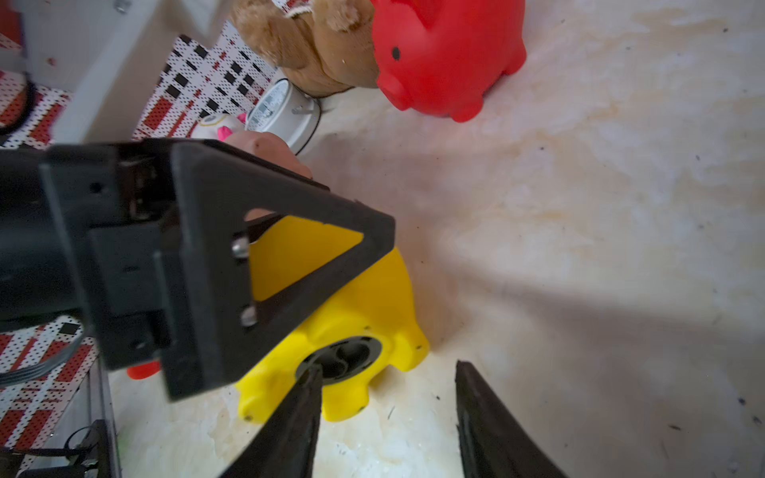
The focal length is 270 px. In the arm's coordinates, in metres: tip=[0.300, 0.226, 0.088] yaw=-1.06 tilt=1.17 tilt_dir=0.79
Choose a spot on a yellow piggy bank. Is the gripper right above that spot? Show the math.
Yellow piggy bank: pixel (368, 297)
Going straight down, the gripper lands at: (462, 407)
Gap right in the image ≈ -0.014 m
Gap up in the image ≈ 0.038 m
Image right, in the arm's axes = (cos(yaw), sin(yaw)) = (cos(-1.06), sin(-1.06)) = (0.489, -0.872)
Image up, in the arm's axes = (-sin(yaw), cos(yaw)) = (0.872, 0.489)
Move = gap right × image right + gap up × image up = -0.014 × (0.489, -0.872) + 0.038 × (0.872, 0.489) = (0.026, 0.031) m
Goal = tip + move = (0.300, 0.226) + (0.026, 0.031) = (0.326, 0.257) m
Length of the move = √(0.026² + 0.031²) = 0.040 m
Lined up (within 0.02 m)? 0.040 ≥ 0.02, so no
